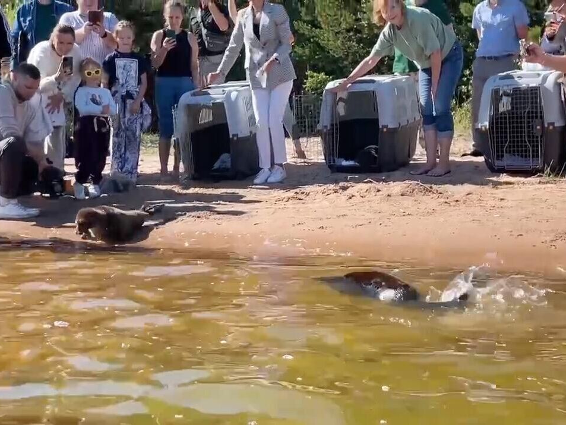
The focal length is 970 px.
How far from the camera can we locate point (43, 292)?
4.90 meters

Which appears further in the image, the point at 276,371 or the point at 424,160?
the point at 424,160

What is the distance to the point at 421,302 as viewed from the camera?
457 cm

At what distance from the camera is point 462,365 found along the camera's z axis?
11.4ft

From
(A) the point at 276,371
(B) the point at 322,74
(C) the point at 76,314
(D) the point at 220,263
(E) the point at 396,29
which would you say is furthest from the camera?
(B) the point at 322,74

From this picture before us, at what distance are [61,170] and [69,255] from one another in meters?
2.28

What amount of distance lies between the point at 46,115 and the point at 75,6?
414 centimetres

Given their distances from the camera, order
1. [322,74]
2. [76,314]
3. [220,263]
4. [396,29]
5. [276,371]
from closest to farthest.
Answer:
[276,371], [76,314], [220,263], [396,29], [322,74]

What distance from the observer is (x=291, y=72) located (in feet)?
29.4

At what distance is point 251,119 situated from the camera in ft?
30.3

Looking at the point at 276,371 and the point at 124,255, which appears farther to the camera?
the point at 124,255

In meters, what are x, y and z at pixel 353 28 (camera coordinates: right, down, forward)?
(1.14, -2.99, 15.84)

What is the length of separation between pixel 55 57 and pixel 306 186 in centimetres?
248

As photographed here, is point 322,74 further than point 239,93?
Yes

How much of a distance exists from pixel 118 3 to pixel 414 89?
770 centimetres

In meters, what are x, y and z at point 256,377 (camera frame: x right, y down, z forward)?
(-0.09, 0.57, 3.35)

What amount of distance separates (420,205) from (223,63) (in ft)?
9.96

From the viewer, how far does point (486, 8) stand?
948 cm

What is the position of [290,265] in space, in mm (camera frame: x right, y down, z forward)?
(42, 313, 5677)

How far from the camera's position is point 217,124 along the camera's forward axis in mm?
9459

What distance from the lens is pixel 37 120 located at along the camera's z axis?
25.8 feet

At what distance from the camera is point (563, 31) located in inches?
346

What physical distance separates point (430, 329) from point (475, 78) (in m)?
5.93
